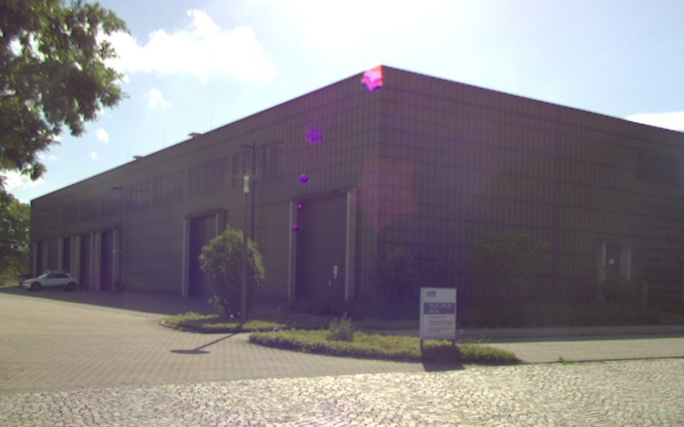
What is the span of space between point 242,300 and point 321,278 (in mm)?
12445

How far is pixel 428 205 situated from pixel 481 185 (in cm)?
348

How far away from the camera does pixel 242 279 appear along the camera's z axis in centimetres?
2290

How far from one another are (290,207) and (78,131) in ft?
85.8

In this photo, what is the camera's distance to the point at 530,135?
37238mm

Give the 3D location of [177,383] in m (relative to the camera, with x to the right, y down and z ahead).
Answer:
(-2.36, 2.36, 10.17)

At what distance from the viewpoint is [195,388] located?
9638 mm

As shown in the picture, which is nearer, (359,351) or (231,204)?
(359,351)

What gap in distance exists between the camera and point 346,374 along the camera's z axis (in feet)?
39.3

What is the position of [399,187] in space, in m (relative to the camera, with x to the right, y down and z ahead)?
(2.43, -1.07, 32.05)

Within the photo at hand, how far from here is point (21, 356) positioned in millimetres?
12302

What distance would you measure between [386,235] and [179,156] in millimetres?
22340

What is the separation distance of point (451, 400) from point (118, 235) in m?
52.6

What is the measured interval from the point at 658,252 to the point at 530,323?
2027 cm

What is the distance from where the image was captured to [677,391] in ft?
38.0

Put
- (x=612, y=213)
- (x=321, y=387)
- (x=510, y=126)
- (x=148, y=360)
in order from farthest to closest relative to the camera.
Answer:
1. (x=612, y=213)
2. (x=510, y=126)
3. (x=148, y=360)
4. (x=321, y=387)

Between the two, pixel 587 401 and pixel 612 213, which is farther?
pixel 612 213

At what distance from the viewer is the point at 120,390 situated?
9.21 meters

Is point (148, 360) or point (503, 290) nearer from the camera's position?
point (148, 360)

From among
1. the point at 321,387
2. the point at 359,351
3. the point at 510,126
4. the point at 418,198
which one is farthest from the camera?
the point at 510,126

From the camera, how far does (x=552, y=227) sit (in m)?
37.8

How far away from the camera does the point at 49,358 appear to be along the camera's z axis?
40.4 ft

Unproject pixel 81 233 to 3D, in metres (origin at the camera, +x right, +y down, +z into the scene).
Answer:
(-24.52, 1.76, 67.20)
